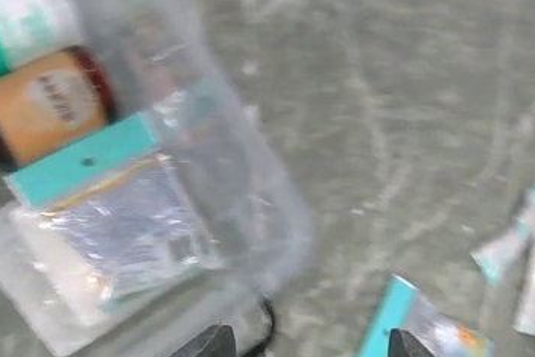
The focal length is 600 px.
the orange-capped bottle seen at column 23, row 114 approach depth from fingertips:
16.0 cm
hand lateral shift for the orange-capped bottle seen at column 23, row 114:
15.5 cm to the left
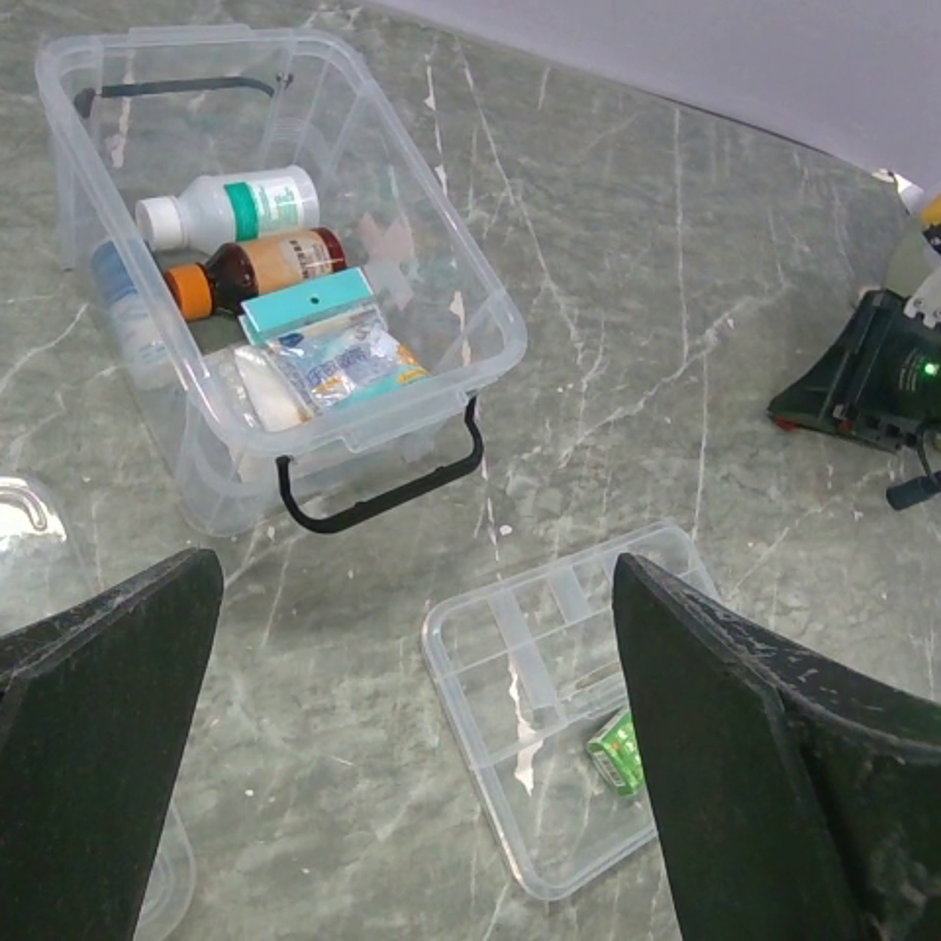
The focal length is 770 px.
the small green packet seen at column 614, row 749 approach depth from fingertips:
7.6 cm
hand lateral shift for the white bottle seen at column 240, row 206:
12.2 cm to the left
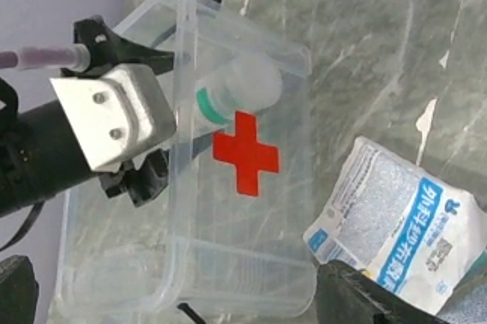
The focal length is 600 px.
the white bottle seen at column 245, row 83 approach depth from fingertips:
22.3 cm
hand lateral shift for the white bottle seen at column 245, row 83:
3.3 cm to the right
